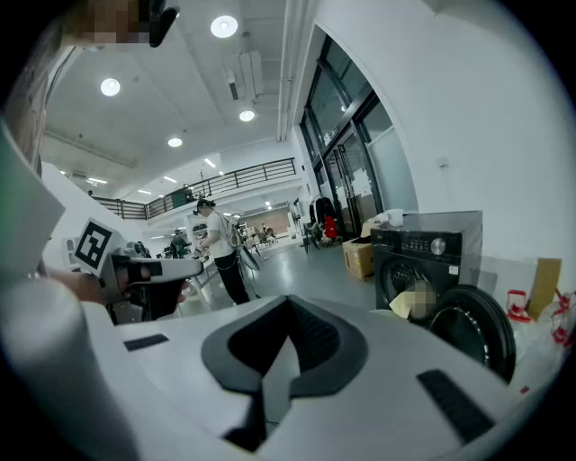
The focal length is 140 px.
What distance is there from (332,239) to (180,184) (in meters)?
6.420

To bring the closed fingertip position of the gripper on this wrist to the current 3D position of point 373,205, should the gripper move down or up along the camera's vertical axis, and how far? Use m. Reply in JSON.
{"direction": "up", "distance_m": 0.494}

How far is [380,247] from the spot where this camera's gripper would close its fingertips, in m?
0.884

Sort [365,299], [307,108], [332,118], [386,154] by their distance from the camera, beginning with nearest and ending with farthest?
[365,299] → [386,154] → [332,118] → [307,108]

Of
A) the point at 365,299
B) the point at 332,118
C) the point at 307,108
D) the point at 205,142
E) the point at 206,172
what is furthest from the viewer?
the point at 206,172

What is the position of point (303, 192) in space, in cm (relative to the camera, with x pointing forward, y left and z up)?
(537.5, -69.7, 153.0)

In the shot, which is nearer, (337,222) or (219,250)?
(219,250)

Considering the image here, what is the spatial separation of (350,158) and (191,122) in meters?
5.046

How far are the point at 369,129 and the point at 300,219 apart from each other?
3.587m

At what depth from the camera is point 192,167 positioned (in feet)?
15.758

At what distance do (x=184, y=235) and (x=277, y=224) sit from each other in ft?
12.939

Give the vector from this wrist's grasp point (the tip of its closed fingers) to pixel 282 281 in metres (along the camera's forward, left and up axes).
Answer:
(2.267, 0.074, -0.886)

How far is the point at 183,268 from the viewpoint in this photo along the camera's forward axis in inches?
5.97

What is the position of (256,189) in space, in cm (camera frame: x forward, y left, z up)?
(522.7, 122.1, 161.2)

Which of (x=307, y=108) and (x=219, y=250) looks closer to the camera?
(x=219, y=250)

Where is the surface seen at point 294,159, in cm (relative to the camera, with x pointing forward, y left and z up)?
(532.4, -34.3, 294.7)

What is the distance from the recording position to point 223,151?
509.0 centimetres

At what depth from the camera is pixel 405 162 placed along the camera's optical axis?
1.315m

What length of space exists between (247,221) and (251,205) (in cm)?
73.3

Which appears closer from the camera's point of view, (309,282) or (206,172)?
(309,282)

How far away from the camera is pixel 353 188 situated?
106.79 inches

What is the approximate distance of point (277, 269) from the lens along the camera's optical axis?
302.0 centimetres

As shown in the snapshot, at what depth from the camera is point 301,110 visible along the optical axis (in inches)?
142.31

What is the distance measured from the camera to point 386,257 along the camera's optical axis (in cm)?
71.1

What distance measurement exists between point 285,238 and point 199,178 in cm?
451.1

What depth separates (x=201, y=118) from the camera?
3.285 meters

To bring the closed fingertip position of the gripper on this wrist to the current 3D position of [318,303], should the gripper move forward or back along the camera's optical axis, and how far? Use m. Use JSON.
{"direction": "back", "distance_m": 0.020}
